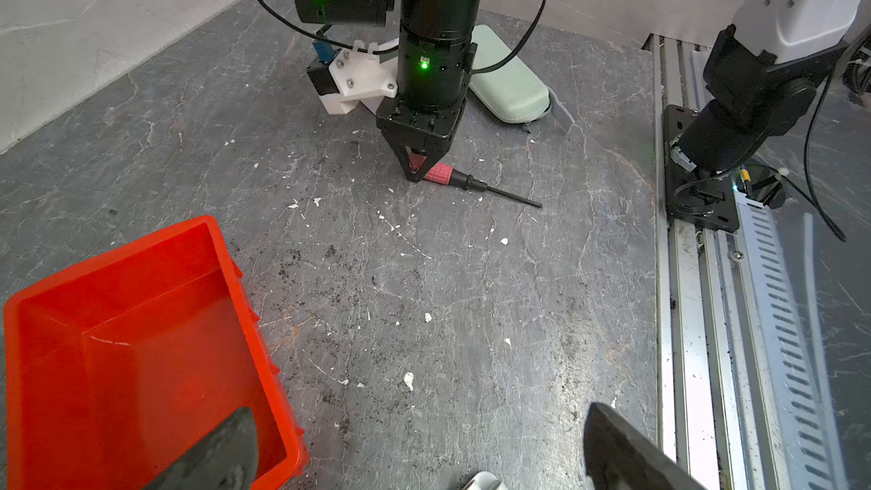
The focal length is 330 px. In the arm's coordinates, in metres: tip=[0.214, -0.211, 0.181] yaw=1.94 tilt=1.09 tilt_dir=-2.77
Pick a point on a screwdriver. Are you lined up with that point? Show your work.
Screwdriver: pixel (442, 173)
Where the gripper would land if it went straight down: (414, 469)
Error right in the picture ≈ 0.030 m
Error up in the picture ≈ 0.258 m
Picture right, in the arm's axes = (cos(yaw), sin(yaw)) = (cos(1.94), sin(1.94)) = (-0.361, 0.933)
Picture up, in the arm's axes = (-sin(yaw), cos(yaw)) = (-0.933, -0.361)
Move = error right × picture right + error up × picture up = 0.030 × (-0.361, 0.933) + 0.258 × (-0.933, -0.361) = (-0.252, -0.065) m
New position = tip + move = (0.214, -0.211) + (-0.252, -0.065) = (-0.038, -0.276) m
Distance to move = √((-0.252)² + (-0.065)²) = 0.260 m
Lined up (within 0.02 m)? 0.260 ≥ 0.02, so no
